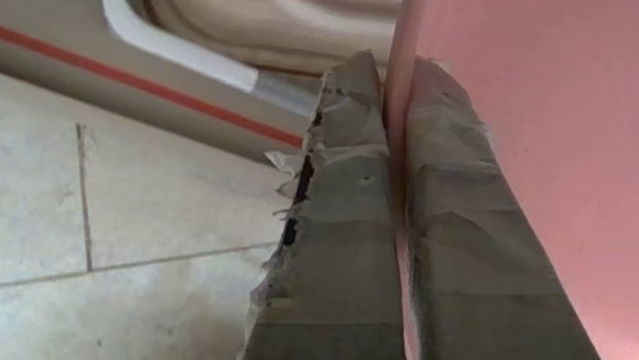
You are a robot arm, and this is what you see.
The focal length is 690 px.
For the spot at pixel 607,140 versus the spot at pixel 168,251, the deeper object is the spot at pixel 168,251.
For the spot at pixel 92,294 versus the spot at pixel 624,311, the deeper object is the spot at pixel 92,294.
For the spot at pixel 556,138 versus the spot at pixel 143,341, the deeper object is the spot at pixel 143,341.
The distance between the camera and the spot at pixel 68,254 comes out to 23.8 in.
